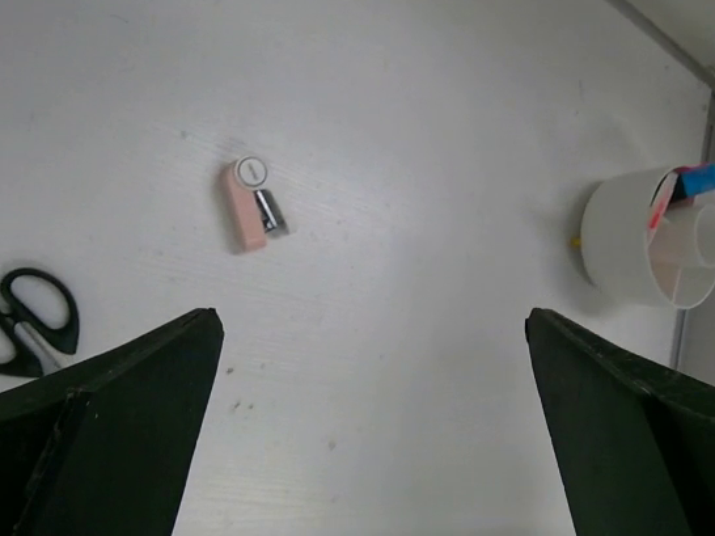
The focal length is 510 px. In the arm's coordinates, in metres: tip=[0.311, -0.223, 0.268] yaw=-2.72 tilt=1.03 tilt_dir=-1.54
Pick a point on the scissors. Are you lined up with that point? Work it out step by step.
Scissors: at (25, 366)
Where the gripper would land if lowered straight down: (193, 295)
Error right in the picture ≈ -0.099 m
Error up in the picture ≈ -0.041 m
Picture right, in the arm's axes = (cos(yaw), sin(yaw)) = (cos(-2.72), sin(-2.72)) = (-0.912, -0.409)
Picture up, in the arm's axes = (-sin(yaw), cos(yaw)) = (0.409, -0.912)
Move = error right × picture right + error up × picture up = -0.099 × (-0.912, -0.409) + (-0.041) × (0.409, -0.912) = (0.074, 0.078) m
Target = tip + move = (0.311, -0.223) + (0.074, 0.078) = (0.385, -0.145) m
Length of the move = √(0.074² + 0.078²) = 0.108 m
Lined up (within 0.02 m)? 0.108 ≥ 0.02, so no
